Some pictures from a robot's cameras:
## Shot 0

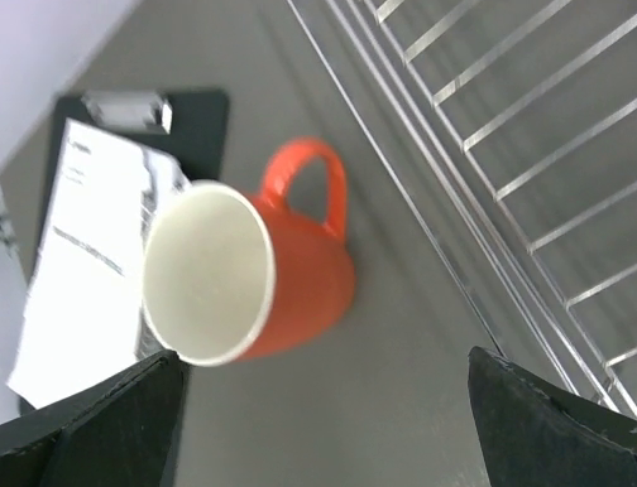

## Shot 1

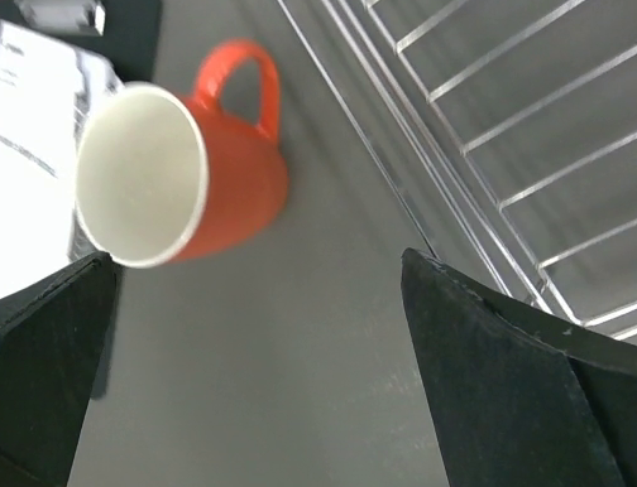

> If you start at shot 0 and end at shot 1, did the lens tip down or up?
down
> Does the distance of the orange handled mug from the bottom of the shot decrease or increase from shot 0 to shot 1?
increase
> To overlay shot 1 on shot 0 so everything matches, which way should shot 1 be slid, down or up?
down
